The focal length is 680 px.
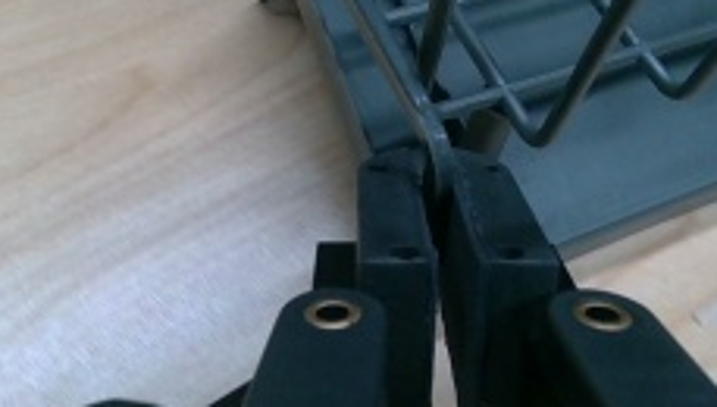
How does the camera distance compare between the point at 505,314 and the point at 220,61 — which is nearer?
the point at 505,314

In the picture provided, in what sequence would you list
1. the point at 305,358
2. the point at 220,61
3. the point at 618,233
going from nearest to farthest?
the point at 305,358
the point at 618,233
the point at 220,61

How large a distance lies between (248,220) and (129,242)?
0.082 ft

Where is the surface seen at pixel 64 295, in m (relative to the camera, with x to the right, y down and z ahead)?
(-0.059, 0.018, 0.136)

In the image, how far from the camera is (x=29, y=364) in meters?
0.130

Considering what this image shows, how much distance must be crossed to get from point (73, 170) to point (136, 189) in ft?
0.048

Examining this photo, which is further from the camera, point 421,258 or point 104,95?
point 104,95

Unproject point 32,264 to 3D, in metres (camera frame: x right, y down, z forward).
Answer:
(-0.066, 0.012, 0.139)

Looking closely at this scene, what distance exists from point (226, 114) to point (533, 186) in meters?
0.072

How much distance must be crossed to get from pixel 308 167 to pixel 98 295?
5.2cm

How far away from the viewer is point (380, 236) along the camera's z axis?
8.2 centimetres

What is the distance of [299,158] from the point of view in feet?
0.508

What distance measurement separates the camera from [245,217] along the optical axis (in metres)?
0.147

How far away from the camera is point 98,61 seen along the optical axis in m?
0.163

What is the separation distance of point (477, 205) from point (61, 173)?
0.101 metres

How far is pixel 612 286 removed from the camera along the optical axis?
141 mm

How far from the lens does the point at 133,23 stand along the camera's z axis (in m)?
0.169

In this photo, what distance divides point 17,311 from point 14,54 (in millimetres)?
65

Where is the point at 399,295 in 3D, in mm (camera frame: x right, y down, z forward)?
(5, 10, 77)

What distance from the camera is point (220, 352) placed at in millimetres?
134

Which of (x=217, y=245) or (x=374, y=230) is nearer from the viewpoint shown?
(x=374, y=230)

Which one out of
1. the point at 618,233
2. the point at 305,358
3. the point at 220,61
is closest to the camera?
the point at 305,358

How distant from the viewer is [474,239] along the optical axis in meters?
0.079
